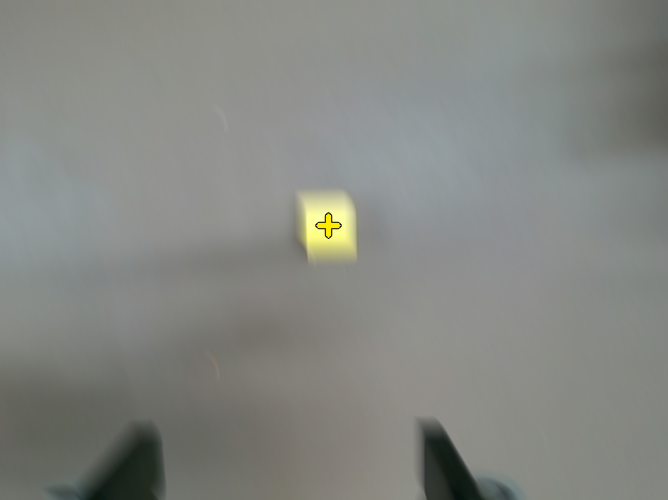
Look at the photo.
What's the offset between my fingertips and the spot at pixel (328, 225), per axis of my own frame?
To get to the spot at pixel (328, 225): 2.1 cm right, 7.7 cm up and 28.4 cm forward.
